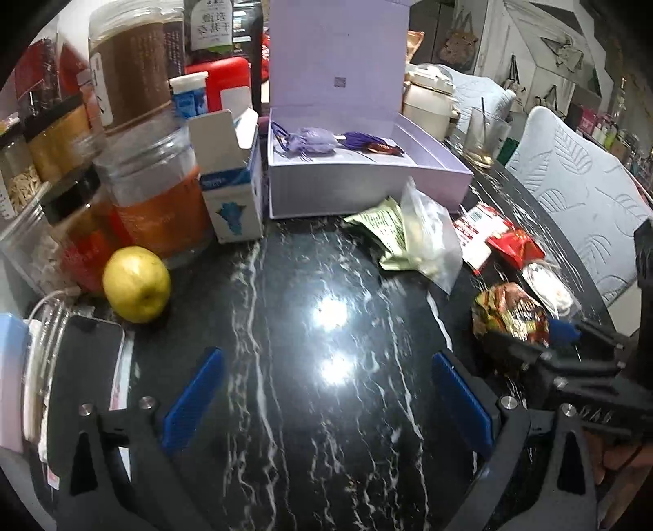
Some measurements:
Input: Out of the open lilac box at pixel (367, 192) and the black marble table at pixel (310, 408), which one is the farther away?
Output: open lilac box
Input: Which one is less deep in the scene, the point at (496, 166) or the point at (531, 341)?
Output: point at (531, 341)
Input: Is the point at (339, 110) less than 55 centimeters out from the lens? Yes or no?
Output: Yes
